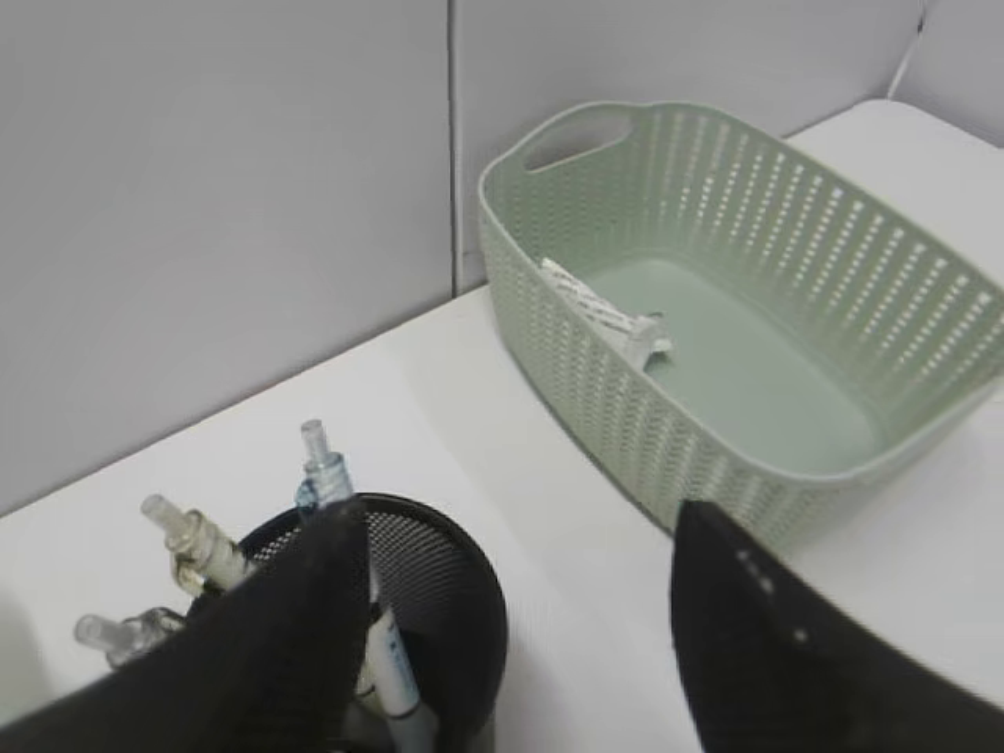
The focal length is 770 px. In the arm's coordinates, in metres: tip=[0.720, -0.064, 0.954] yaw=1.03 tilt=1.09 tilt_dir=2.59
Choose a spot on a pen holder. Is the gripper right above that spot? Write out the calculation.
Pen holder: at (436, 576)
Where the gripper would land: (503, 720)
Error right in the picture ≈ -0.020 m
Error up in the picture ≈ 0.047 m
Picture right, in the arm's axes = (cos(yaw), sin(yaw)) = (cos(1.03), sin(1.03)) = (0.515, 0.857)
Picture up, in the arm's axes = (-sin(yaw), cos(yaw)) = (-0.857, 0.515)
Move = error right · picture right + error up · picture up = -0.020 · (0.515, 0.857) + 0.047 · (-0.857, 0.515) = (-0.051, 0.007) m
New position = tip + move = (0.720, -0.064) + (-0.051, 0.007) = (0.669, -0.057) m
Distance to move = √((-0.051)² + 0.007²) = 0.051 m
Lined up (within 0.02 m)? 0.051 ≥ 0.02, so no
